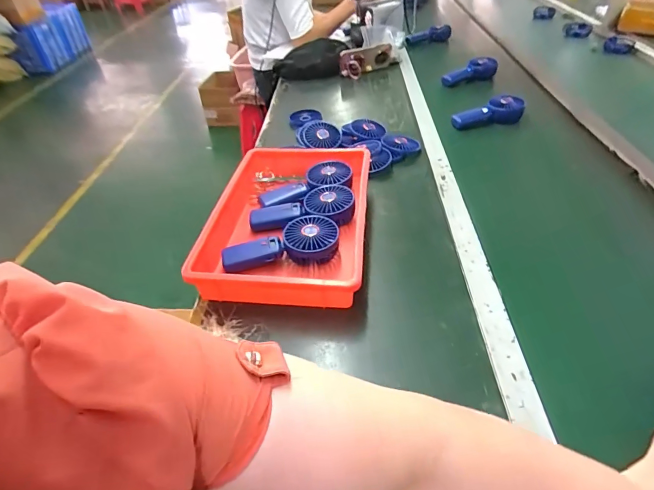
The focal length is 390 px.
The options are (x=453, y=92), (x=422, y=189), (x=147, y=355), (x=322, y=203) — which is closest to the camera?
(x=147, y=355)

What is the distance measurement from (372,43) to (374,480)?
4.382ft

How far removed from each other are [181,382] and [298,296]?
333mm

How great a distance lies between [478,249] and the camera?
0.636m

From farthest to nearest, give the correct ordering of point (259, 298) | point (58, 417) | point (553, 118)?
point (553, 118) > point (259, 298) > point (58, 417)

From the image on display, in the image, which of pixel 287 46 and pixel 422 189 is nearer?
pixel 422 189

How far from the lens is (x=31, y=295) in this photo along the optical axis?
0.525 ft

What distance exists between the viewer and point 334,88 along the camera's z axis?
49.10 inches

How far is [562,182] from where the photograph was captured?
3.350 feet

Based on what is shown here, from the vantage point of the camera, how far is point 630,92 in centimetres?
130.8

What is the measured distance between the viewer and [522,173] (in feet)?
3.486

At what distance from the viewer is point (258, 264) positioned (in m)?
0.596

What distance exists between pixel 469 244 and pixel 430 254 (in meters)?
0.092

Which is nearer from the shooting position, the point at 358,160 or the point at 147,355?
the point at 147,355

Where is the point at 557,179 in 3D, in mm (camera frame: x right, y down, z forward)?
(606, -173, 1024)

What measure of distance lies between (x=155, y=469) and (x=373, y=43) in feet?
4.572

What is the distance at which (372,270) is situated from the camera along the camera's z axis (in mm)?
611

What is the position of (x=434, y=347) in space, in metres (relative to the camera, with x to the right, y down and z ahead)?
(0.142, 0.135, 0.512)

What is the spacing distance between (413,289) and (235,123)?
2519 mm

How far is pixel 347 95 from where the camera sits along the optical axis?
1236 mm

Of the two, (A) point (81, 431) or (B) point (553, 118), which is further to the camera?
(B) point (553, 118)

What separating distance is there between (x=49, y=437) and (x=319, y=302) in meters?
0.386

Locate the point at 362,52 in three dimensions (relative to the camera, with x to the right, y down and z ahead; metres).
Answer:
(0.116, -0.632, 1.277)
